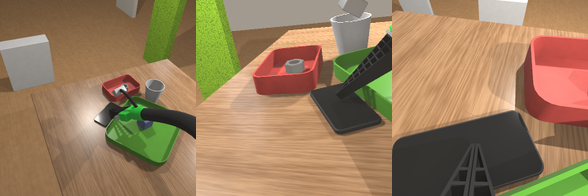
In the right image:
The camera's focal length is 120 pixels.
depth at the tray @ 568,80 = 0.19 metres.
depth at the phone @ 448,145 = 0.13 metres.
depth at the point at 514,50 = 0.23 metres.
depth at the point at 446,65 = 0.21 metres.
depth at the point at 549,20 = 2.07 metres.
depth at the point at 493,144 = 0.13 metres.
